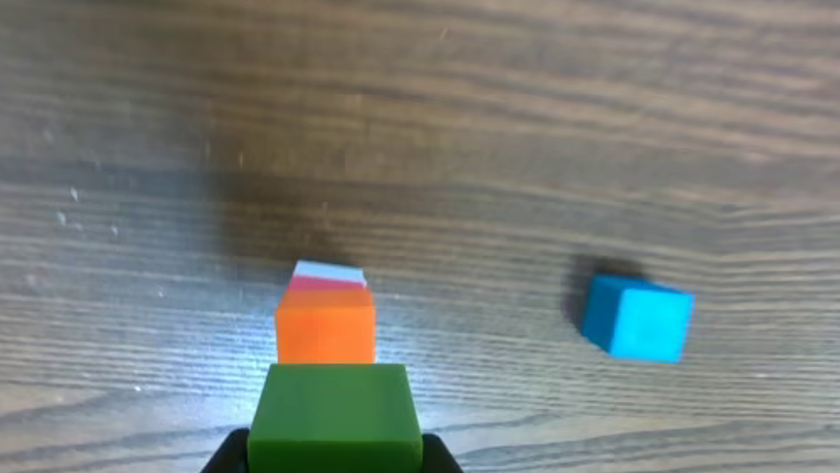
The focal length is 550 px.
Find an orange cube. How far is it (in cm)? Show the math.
Position in the image: (325, 330)
Edges: (276, 324), (374, 324)
Apparent size = 374 - 276 = 98 px
True size ≈ 2.5 cm
Distance from the camera = focal length * true size / apparent size = 550 * 2.5 / 98 = 14.0 cm
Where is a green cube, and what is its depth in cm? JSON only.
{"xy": [332, 418], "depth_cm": 8.5}
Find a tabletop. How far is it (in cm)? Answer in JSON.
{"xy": [10, 155], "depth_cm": 20.6}
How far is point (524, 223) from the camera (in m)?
0.215
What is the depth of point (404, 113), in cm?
20.6
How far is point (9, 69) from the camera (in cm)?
20.0
